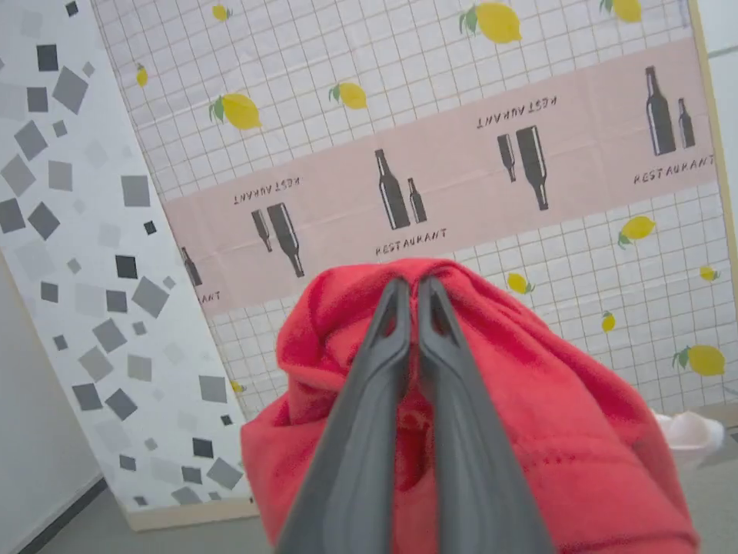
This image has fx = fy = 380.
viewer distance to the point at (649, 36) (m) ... 0.691
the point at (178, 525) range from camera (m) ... 1.222
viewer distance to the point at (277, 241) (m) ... 0.923
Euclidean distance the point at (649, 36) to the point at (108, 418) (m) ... 1.675
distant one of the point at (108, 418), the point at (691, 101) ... point at (108, 418)
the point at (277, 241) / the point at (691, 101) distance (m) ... 0.965
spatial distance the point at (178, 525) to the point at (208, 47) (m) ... 1.373
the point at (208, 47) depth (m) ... 0.836
